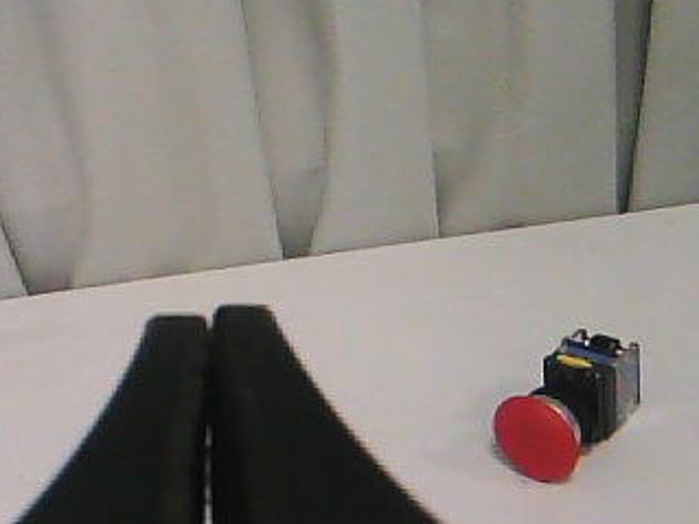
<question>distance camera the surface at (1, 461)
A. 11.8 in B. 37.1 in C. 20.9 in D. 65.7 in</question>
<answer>C</answer>
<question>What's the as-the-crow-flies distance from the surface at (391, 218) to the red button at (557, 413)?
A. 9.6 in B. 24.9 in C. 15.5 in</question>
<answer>A</answer>
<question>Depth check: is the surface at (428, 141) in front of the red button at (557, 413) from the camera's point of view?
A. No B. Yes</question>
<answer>A</answer>
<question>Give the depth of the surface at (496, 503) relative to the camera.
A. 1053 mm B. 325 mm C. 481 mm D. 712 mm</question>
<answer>C</answer>
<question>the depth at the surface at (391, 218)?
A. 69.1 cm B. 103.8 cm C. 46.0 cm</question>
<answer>A</answer>
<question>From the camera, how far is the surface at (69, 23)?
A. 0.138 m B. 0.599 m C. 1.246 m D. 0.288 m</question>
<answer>B</answer>
